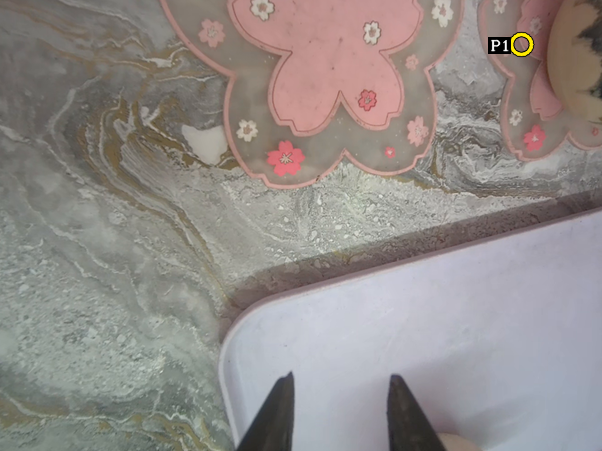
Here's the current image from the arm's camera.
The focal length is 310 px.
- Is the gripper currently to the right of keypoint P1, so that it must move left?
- no
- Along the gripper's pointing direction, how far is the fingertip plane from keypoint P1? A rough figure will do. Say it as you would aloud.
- sixteen centimetres
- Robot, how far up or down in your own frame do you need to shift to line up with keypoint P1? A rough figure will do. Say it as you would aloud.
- up by nine centimetres
